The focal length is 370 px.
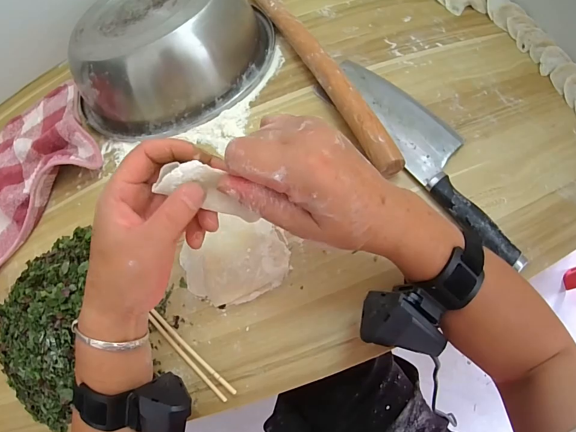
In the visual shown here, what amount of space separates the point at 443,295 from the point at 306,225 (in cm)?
11.0

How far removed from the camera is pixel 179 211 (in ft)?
0.70

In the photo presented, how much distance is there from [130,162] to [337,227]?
137 mm

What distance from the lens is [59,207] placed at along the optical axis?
0.41 m

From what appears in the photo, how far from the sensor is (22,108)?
1.643ft

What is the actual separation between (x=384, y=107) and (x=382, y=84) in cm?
3.8

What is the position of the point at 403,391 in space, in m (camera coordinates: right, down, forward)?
(0.154, 0.212, 0.417)

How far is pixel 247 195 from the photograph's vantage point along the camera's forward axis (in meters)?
0.22

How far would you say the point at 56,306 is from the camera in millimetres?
302

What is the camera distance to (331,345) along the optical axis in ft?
1.02

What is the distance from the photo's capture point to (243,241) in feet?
1.15

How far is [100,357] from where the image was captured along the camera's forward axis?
0.23 meters

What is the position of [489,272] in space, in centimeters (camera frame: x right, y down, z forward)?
(15.1, 3.6, 24.3)

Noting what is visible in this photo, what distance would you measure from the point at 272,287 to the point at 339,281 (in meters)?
0.06

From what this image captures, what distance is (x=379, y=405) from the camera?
40.2cm

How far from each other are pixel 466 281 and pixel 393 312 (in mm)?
59

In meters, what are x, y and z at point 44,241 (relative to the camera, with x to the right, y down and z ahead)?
(-0.304, 0.025, 0.394)

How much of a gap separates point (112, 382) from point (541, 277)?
118.9 cm
